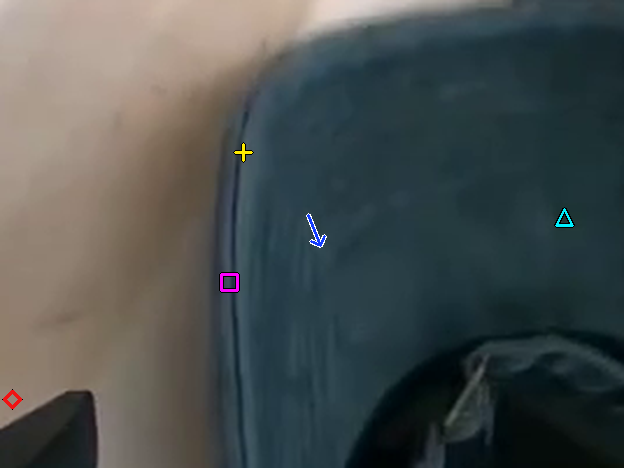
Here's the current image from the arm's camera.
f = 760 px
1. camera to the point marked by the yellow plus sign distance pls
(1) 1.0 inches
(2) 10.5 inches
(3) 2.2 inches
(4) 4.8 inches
(4) 4.8 inches
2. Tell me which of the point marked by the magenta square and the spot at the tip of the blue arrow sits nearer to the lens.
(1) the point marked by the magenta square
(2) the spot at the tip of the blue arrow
(1) the point marked by the magenta square
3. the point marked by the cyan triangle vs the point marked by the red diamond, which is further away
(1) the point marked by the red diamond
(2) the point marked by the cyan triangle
(2) the point marked by the cyan triangle
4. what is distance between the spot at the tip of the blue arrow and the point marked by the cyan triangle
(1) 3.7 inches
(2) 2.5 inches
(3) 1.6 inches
(2) 2.5 inches
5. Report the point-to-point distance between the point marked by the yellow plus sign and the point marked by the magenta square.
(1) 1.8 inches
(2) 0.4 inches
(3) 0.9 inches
(3) 0.9 inches
